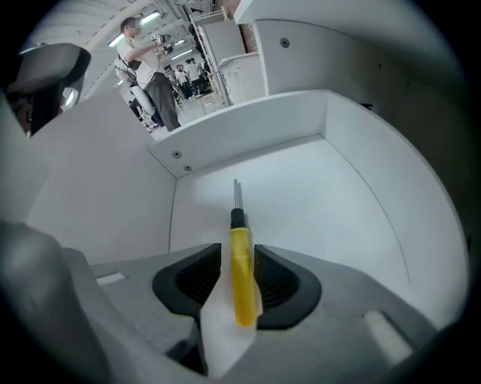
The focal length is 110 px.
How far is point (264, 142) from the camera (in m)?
0.168
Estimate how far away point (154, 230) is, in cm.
12.7
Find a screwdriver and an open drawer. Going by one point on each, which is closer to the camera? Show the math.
Screwdriver: pixel (240, 270), depth ≈ 9.0 cm
Open drawer: pixel (324, 202), depth ≈ 12.0 cm
Comparison: 9.0 < 12.0
Closer to the camera: screwdriver
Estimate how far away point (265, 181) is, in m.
0.152
